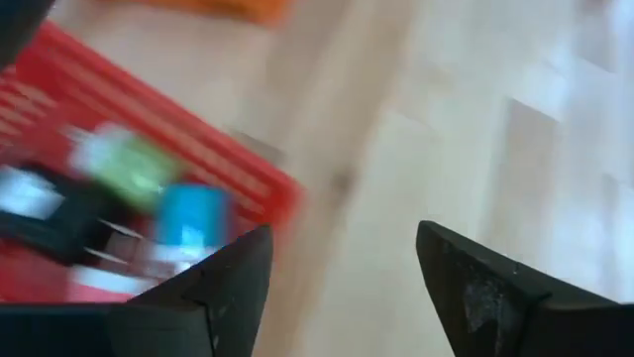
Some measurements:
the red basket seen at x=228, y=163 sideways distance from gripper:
left: 4.9 centimetres
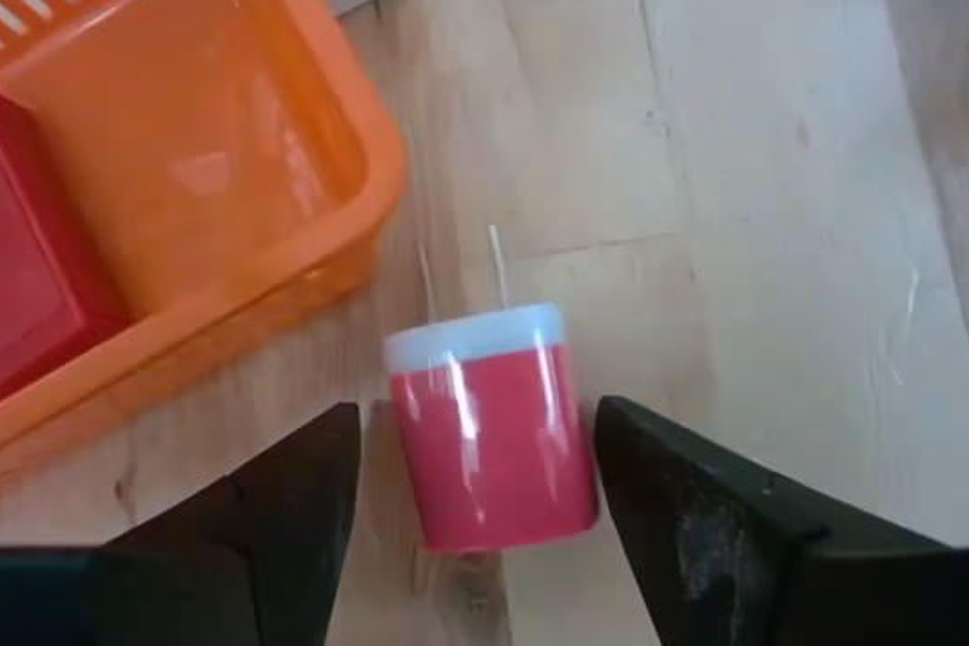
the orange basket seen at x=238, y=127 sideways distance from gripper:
left: 5.3 centimetres
